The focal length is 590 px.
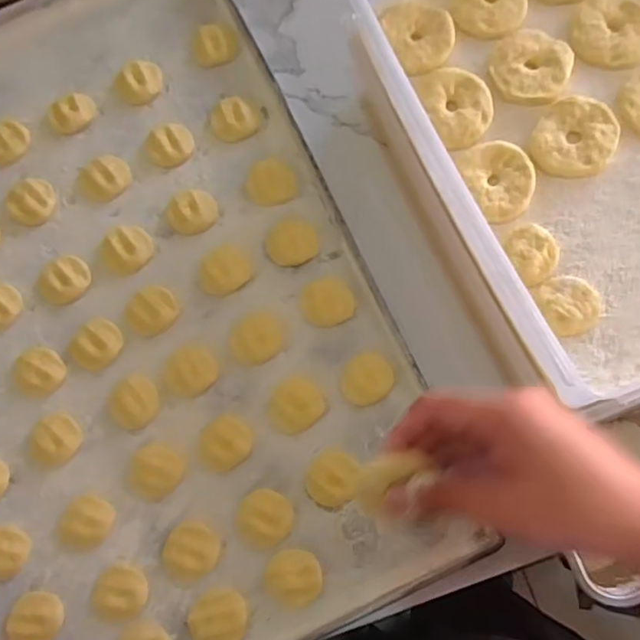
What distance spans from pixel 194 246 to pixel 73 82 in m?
0.190

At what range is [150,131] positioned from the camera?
1.845ft

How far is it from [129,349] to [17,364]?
0.094 meters

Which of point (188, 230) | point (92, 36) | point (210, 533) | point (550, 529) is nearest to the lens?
point (550, 529)

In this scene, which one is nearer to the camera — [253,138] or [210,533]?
[210,533]

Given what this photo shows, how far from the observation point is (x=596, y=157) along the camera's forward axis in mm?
422

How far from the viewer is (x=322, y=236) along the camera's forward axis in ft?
1.700

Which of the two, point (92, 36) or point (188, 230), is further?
point (92, 36)

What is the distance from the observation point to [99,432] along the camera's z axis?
0.487 meters

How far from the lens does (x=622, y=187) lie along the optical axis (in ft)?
1.390

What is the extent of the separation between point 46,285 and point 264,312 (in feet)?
0.621

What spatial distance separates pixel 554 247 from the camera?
16.24 inches

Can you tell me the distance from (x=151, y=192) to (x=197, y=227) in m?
0.054

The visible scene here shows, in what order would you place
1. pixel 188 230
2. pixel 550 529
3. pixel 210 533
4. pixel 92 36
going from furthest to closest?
pixel 92 36, pixel 188 230, pixel 210 533, pixel 550 529

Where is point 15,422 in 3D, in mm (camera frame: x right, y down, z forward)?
(-249, 90, 496)

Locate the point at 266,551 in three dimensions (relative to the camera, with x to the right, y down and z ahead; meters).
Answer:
(-0.041, 0.182, 0.437)

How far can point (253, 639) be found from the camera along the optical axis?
419mm

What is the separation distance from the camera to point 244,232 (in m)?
0.525

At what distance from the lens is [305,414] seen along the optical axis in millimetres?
469

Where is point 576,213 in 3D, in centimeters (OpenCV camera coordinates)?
(18.4, -7.2, 42.2)

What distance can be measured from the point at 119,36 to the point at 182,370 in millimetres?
317

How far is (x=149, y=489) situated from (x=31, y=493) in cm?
10.0
